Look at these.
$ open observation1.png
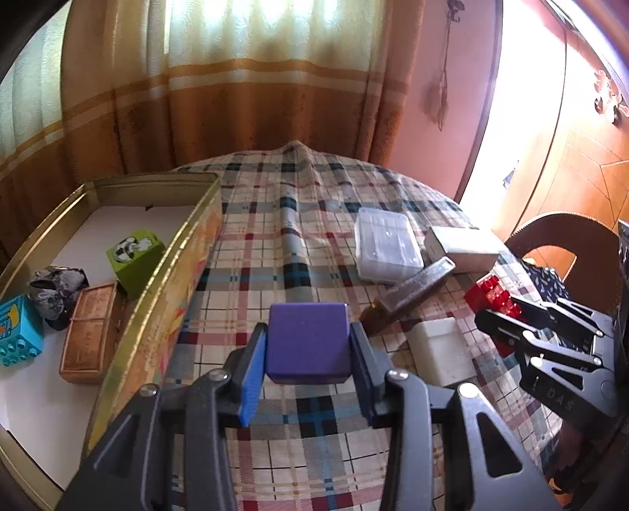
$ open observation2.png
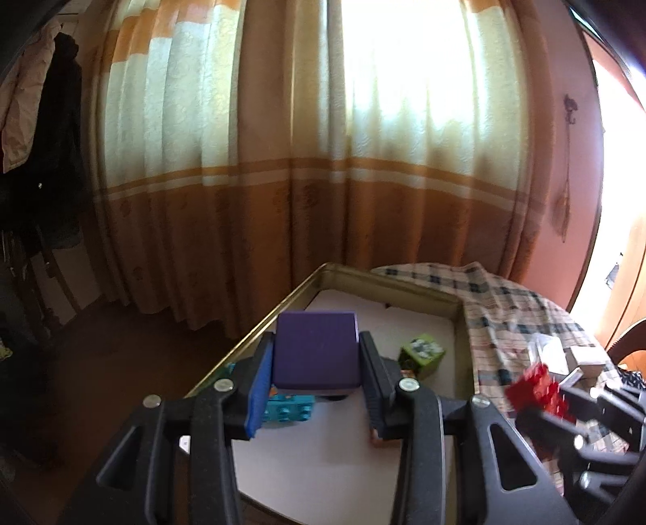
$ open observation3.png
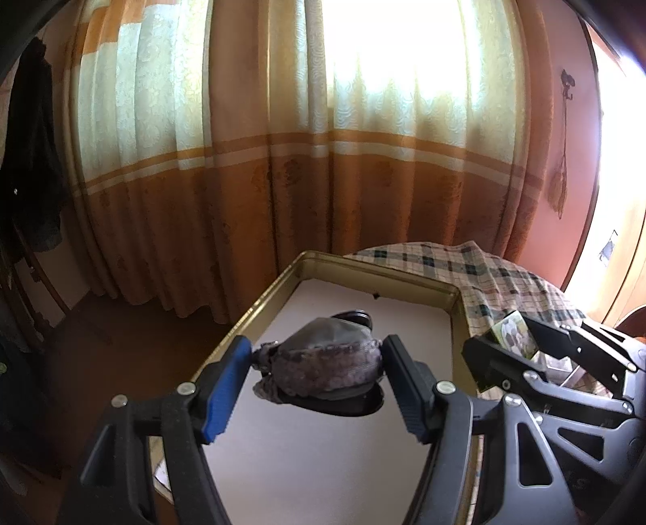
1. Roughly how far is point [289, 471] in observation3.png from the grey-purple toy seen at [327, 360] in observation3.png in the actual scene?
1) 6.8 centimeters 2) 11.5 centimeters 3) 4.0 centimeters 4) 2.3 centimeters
2
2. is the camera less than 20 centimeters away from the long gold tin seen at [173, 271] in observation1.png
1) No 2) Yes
2
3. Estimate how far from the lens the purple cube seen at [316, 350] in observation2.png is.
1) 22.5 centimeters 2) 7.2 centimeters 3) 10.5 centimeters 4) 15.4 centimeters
3
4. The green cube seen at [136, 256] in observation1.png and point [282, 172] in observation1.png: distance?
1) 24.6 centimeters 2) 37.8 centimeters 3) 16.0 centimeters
1
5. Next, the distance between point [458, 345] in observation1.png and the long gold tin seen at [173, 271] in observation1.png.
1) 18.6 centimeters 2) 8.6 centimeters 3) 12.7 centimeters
1
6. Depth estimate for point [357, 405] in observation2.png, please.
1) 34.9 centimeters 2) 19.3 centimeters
2
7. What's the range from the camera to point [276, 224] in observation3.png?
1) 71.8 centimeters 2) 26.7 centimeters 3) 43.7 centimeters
1
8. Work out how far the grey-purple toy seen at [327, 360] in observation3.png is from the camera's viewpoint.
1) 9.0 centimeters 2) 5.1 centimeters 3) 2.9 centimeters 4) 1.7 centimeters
1
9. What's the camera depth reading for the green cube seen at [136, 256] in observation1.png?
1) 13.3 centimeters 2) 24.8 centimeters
1
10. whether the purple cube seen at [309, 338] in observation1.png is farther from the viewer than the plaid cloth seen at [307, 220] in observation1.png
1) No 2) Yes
1
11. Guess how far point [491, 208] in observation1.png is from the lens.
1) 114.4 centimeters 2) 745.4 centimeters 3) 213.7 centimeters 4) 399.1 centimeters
1
